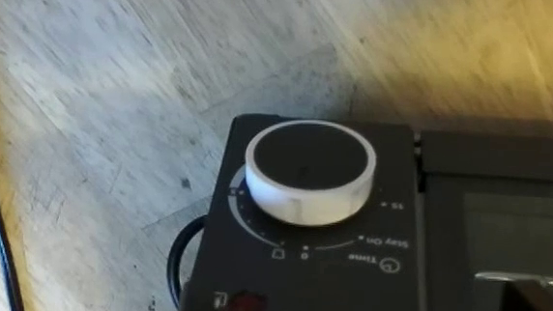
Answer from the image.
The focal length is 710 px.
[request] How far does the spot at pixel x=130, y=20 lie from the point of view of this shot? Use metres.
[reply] The camera is 0.29 m from the spot at pixel x=130, y=20.
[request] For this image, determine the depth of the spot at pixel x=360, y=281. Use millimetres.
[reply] The camera is 208 mm from the spot at pixel x=360, y=281.
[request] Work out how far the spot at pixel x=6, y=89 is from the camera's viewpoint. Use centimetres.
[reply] It's about 32 cm away.
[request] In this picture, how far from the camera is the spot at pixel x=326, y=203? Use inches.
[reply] Close to 9 in.
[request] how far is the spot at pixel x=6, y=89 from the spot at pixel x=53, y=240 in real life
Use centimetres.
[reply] approx 9 cm
